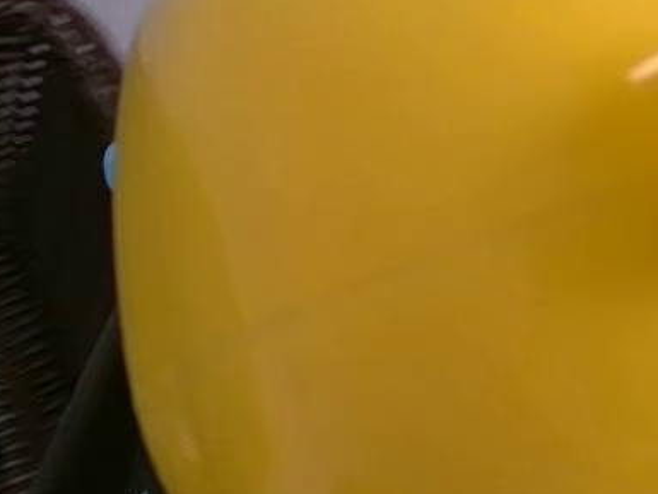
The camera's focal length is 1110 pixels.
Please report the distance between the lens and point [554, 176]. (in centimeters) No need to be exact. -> Roughly 6 cm from the viewpoint.
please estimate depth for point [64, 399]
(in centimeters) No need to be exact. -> 36 cm.
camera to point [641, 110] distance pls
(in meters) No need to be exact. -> Looks like 0.06 m.
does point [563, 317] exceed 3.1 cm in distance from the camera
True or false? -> True.
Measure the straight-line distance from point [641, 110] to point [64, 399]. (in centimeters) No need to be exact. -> Approximately 33 cm.
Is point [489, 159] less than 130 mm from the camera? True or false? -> True.
